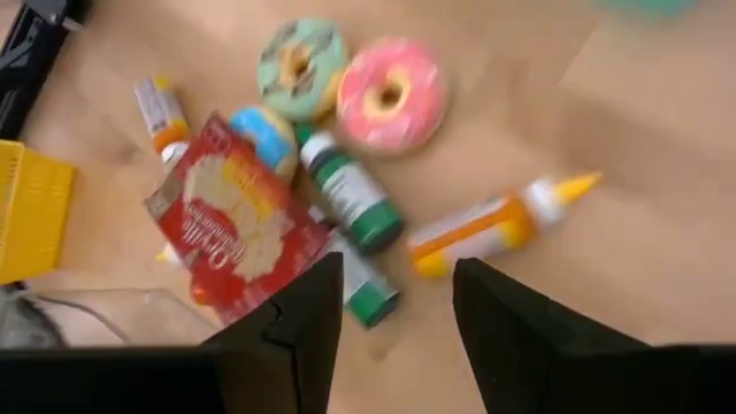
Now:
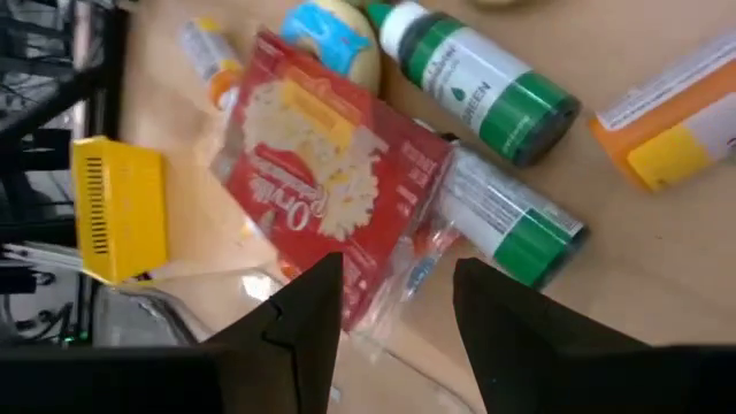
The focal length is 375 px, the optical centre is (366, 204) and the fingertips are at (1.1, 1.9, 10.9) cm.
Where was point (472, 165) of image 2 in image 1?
[343, 246]
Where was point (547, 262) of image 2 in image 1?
[374, 311]
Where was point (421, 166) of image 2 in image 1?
[312, 243]
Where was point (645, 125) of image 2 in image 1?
[430, 246]
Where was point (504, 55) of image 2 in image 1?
[372, 186]
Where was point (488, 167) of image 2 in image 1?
[353, 248]
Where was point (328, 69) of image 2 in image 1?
[262, 162]
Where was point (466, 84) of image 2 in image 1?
[348, 198]
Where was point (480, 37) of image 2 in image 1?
[362, 171]
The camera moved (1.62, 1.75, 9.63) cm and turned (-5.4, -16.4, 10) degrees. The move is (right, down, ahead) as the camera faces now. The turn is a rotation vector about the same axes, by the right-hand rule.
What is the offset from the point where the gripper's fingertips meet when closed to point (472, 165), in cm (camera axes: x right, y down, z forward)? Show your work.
Match in image 1: (343, 246)
Lens distortion: small
With the camera's turn undone = (343, 246) rotated by (5.4, 16.4, -10) degrees = (456, 205)
Parallax in y = 205 - 165 = 40 px
Pixels from centre = 205 - 204 = 1 px
Depth = (focal length * move down - pixels from centre * move ahead) / parallax = (375 * 1.75 - 1 * 9.63) / 40 = (656.25 - 9.63) / 40 = 646.62 / 40 = 16.2 cm
Right of the camera = (x - centre x) * depth / focal length = (472 - 366) * 16.2 / 375 = 4.6 cm
Down from the camera = (y - centre y) * depth / focal length = (165 - 204) * 16.2 / 375 = -1.7 cm
Offset = (right, down, depth) - fingertips = (4.6, -1.7, 16.2) - (1.1, 1.9, 10.9) = (3.5, -3.6, 5.3) cm
Between the fingers? no
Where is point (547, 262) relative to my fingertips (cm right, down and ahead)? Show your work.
Match in image 1: (374, 311)
Lens distortion: small
With the camera's turn undone = (374, 311) rotated by (5.4, 16.4, -10) degrees = (500, 266)
Parallax in x = 500 - 547 = -47 px
Pixels from centre = 500 - 366 = 134 px
Depth = (focal length * move right - pixels from centre * move ahead) / parallax = (375 * 1.62 - 134 * 9.63) / (-47) = (607.5 - 1290.42) / (-47) = -682.92 / (-47) = 14.5 cm
Right of the camera = (x - centre x) * depth / focal length = (547 - 366) * 14.5 / 375 = 7.0 cm
Down from the camera = (y - centre y) * depth / focal length = (262 - 204) * 14.5 / 375 = 2.2 cm
Offset = (right, down, depth) - fingertips = (7.0, 2.2, 14.5) - (1.1, 1.9, 10.9) = (5.9, 0.3, 3.6) cm
Between the fingers? no
